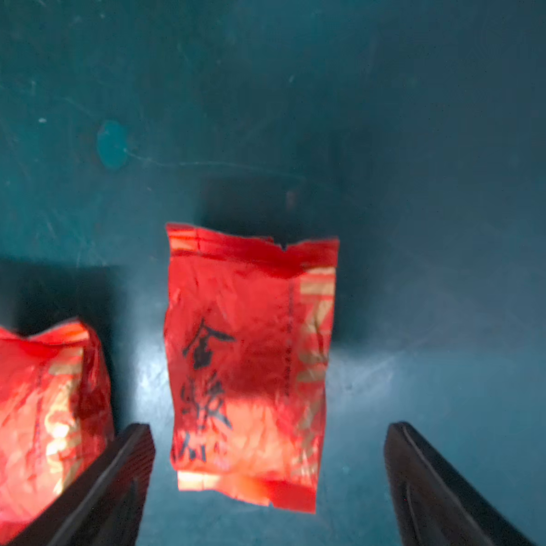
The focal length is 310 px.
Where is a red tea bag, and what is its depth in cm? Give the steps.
Position in the image: (247, 329)
Edge pixels: (233, 496), (252, 238)
Size in pixels = sqrt((252 - 233)^2 + (496 - 238)^2) = 259 px
Actual size: about 7.7 cm
Distance = focal length * actual size / size in pixels = 310 * 7.7 / 259 = 9.2 cm
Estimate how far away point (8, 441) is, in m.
0.108
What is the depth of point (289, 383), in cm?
9.1
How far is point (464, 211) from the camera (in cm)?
11.1
